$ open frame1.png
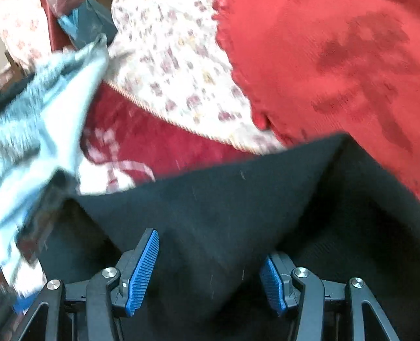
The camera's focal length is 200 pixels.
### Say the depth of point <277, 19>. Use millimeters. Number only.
144

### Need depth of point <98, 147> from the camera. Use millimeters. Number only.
308

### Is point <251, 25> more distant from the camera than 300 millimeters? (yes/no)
no

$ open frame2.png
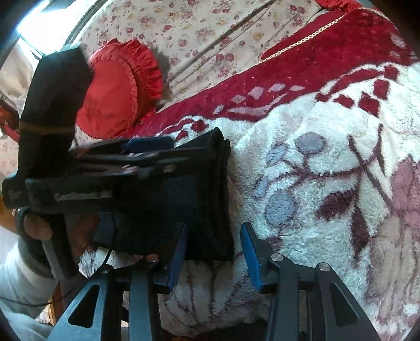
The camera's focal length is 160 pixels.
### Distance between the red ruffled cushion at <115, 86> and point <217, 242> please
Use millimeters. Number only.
463

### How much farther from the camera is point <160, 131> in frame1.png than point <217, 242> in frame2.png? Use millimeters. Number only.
179

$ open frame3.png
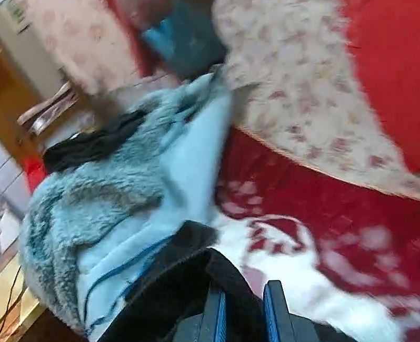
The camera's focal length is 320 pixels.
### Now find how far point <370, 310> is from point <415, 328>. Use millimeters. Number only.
44

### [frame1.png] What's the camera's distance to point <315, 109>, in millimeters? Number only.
176

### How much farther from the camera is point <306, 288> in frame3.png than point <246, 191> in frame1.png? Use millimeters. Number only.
143

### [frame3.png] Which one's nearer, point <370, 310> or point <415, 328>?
point <415, 328>

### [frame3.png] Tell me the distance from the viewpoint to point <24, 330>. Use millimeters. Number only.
604

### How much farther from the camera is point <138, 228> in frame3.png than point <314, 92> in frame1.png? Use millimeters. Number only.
336

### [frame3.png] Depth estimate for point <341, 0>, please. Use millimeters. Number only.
359

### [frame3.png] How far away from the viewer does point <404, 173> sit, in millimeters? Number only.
400

